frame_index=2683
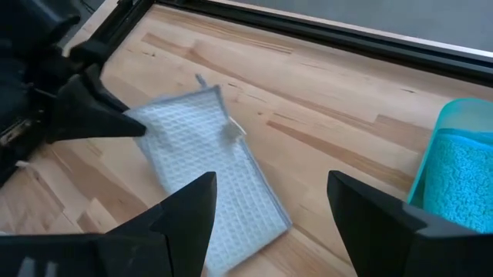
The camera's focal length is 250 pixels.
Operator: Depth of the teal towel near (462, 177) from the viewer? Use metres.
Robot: 0.199
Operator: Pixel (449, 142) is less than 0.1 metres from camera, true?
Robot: no
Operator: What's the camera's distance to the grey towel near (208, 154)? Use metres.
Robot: 0.280
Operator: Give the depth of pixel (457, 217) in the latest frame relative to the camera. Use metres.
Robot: 0.191
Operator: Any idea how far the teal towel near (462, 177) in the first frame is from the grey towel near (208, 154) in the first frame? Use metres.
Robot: 0.232
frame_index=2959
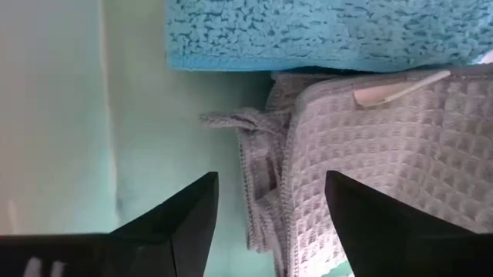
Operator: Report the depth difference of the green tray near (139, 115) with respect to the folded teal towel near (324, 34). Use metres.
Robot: 0.026
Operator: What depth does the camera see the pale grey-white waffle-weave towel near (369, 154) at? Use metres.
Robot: 0.120
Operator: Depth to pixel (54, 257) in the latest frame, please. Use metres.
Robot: 0.035
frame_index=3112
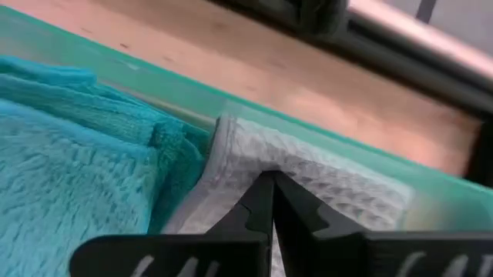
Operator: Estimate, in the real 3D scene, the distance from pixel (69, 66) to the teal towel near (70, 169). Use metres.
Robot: 0.048
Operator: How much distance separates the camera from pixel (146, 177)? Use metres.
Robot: 0.107
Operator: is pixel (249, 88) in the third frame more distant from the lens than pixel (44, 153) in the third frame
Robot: yes
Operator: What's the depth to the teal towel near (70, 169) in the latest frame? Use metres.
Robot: 0.102
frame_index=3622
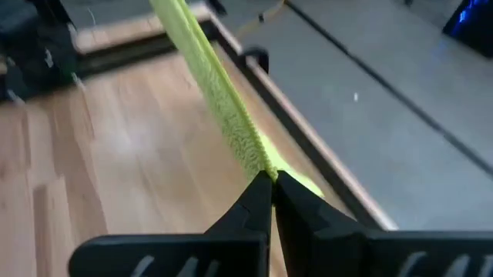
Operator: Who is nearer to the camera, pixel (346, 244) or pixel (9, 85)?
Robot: pixel (346, 244)
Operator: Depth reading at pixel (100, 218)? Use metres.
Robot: 0.360
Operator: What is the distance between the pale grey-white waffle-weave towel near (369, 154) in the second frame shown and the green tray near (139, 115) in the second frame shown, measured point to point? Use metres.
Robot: 0.111
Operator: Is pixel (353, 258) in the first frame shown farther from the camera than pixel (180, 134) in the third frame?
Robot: no
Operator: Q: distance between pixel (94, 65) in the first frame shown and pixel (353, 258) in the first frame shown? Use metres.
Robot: 0.265
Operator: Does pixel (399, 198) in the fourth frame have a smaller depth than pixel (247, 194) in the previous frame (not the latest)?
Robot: no
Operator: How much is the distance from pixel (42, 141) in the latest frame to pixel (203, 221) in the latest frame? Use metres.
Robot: 0.329
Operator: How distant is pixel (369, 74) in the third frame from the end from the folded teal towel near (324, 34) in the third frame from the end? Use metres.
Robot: 0.031
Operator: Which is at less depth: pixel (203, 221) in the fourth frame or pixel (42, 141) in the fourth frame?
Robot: pixel (203, 221) in the fourth frame
